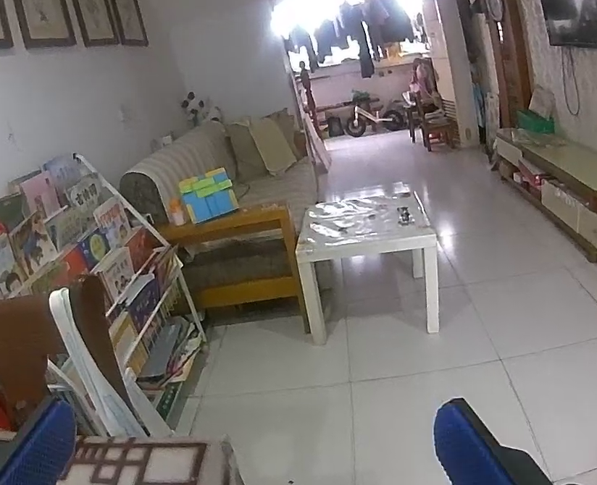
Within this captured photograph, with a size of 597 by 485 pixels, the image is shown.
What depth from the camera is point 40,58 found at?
1539mm

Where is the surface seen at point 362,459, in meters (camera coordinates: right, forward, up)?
(0.210, 1.248, -0.660)

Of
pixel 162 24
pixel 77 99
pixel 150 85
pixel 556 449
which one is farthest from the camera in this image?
pixel 162 24

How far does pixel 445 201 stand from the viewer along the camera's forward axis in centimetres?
308.4

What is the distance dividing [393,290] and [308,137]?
195.5 centimetres

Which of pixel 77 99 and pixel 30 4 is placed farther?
pixel 77 99

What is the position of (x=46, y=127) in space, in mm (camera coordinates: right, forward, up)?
(-993, 1546, 484)

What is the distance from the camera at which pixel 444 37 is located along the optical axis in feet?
13.139

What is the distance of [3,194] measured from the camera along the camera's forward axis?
125.3cm

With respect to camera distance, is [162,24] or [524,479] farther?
[162,24]

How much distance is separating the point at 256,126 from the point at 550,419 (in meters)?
2.564

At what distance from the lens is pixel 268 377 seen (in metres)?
1.712

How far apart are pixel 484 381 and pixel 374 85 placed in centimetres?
465.0

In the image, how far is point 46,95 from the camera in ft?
5.125

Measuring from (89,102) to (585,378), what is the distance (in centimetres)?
242.1

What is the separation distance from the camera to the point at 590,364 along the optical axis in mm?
1359

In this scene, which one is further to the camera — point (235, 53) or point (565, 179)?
point (235, 53)

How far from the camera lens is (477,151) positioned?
415.1 cm

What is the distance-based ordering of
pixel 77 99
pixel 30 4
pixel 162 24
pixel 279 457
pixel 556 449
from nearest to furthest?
pixel 556 449 < pixel 279 457 < pixel 30 4 < pixel 77 99 < pixel 162 24

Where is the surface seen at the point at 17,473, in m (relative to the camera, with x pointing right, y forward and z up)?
(-0.060, 0.072, -0.049)

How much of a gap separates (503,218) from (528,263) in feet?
2.054

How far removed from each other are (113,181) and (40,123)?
1.889 feet

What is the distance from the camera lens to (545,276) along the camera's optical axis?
1.961m
